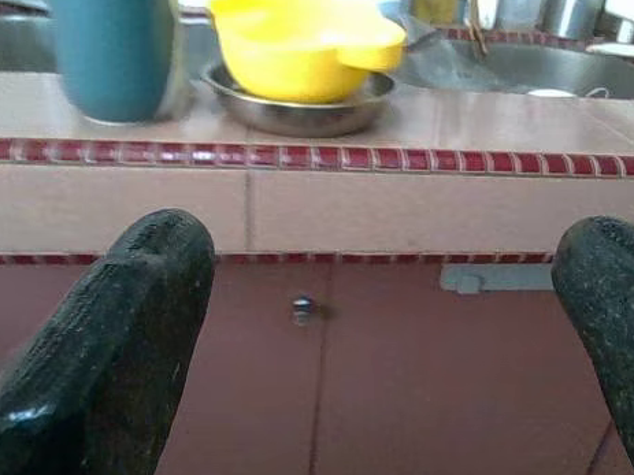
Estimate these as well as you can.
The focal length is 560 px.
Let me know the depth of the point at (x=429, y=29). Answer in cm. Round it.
Estimated at 74 cm.
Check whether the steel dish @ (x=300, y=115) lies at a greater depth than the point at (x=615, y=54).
nope
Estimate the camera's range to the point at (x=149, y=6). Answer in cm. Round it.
Depth: 32 cm.
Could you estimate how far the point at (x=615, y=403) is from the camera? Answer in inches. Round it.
3 in.
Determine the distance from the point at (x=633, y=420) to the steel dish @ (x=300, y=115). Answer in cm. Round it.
Close to 29 cm.
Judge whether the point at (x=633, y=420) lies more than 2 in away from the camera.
yep
